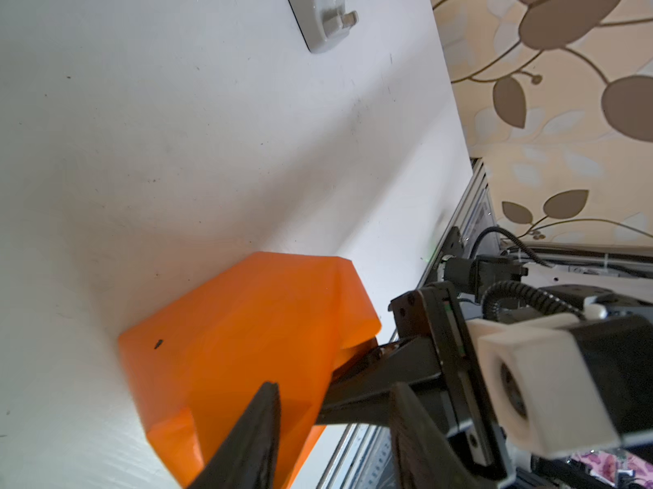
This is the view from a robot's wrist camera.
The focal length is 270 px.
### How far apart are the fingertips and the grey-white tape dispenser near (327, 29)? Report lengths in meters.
0.323 metres

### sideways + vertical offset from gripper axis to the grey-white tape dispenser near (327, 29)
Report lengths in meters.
0.005 metres to the left, then 0.148 metres up

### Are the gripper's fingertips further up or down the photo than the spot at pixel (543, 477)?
up

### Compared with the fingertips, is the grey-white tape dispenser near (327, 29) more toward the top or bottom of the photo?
top

